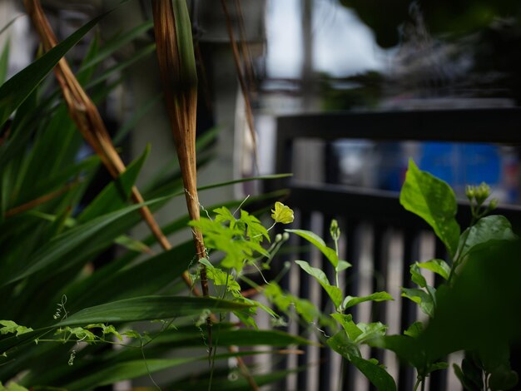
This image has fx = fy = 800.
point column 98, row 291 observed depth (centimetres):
119.0
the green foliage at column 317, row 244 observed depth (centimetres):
83.9
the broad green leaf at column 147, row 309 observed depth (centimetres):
79.1
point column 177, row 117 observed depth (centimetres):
76.3
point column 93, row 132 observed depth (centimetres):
114.6
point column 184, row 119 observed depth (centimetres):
76.4
